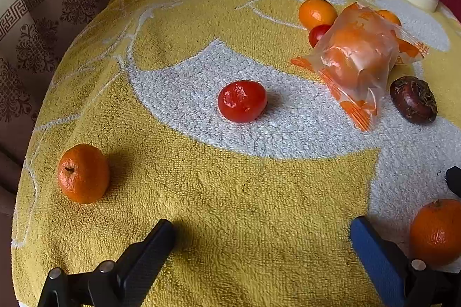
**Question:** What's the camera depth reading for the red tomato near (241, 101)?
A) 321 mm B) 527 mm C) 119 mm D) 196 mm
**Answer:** C) 119 mm

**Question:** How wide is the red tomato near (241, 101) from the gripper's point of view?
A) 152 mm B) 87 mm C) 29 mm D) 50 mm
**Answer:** C) 29 mm

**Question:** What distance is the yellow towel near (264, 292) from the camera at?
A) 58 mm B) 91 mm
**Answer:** B) 91 mm

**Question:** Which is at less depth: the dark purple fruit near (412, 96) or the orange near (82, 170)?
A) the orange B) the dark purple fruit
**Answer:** A) the orange

